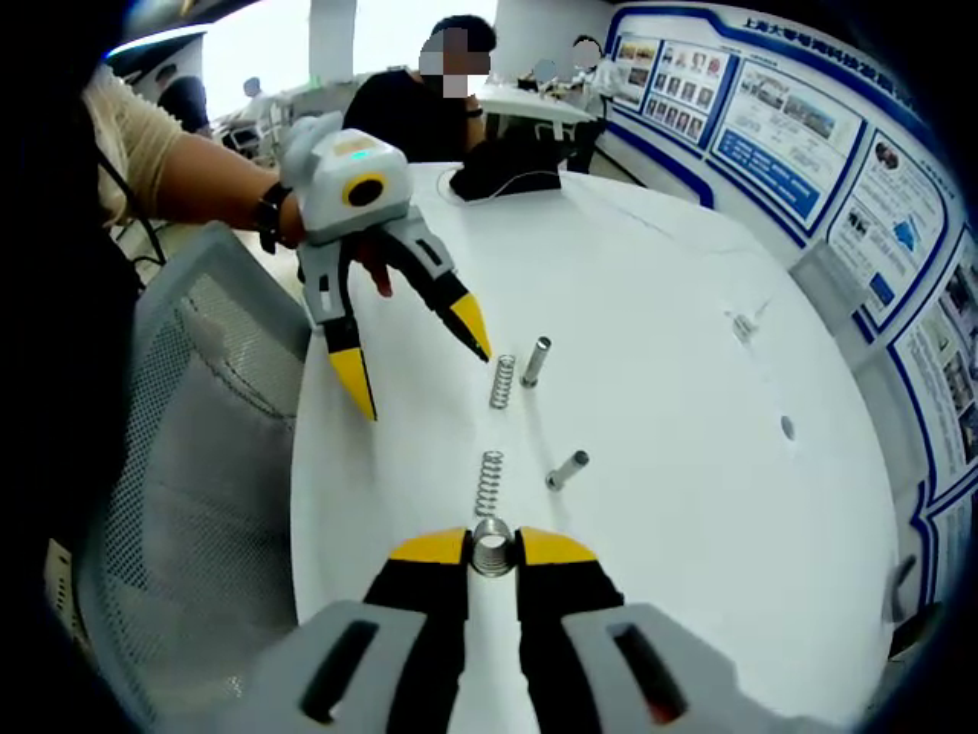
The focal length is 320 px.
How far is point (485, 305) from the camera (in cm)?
34.9
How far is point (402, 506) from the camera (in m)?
0.22
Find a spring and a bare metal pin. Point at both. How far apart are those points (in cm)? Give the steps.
Spring: at (508, 363), depth: about 29.6 cm
Bare metal pin: at (578, 459), depth: about 20.2 cm
Offset across the image: about 7.9 cm
Depth offset = 29.6 - 20.2 = 9.4 cm
Total distance = sqrt(offset across the image^2 + depth offset^2) = sqrt(7.9^2 + 9.4^2) = 12.3 cm
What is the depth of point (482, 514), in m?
0.23
